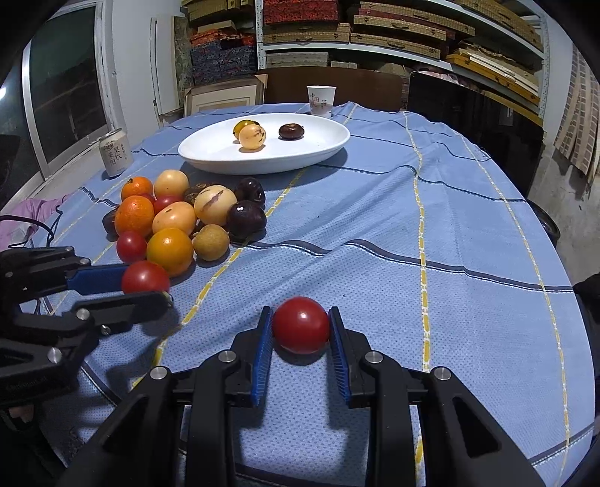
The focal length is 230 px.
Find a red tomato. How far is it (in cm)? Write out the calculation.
Pixel: (300, 323)
Opposite edges: (301, 296), (301, 353)
Apparent size = 353 - 296 = 57 px
Physical size ≈ 2.9 cm
Distance from the camera = focal length × physical size / apparent size = 230 × 2.9 / 57 = 11.7 cm
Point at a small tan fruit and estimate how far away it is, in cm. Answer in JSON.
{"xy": [211, 242], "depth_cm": 16.3}
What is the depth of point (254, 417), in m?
0.095
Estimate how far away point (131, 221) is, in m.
0.168
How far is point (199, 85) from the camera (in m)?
1.240
